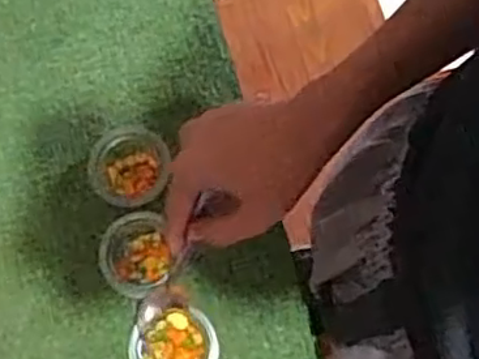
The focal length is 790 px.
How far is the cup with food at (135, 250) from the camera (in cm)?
62.1
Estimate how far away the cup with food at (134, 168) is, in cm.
63.7
